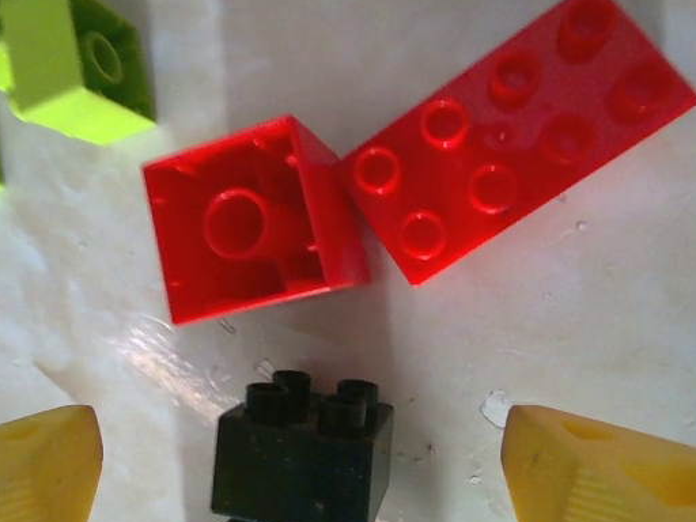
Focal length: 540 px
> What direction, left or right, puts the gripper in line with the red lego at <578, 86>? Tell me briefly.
Confirmed: right.
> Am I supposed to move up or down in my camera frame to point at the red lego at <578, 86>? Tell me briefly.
That's a move up.
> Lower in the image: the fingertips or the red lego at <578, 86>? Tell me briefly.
The fingertips are lower in the image.
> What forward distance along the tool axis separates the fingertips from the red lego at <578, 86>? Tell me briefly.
3 cm more.
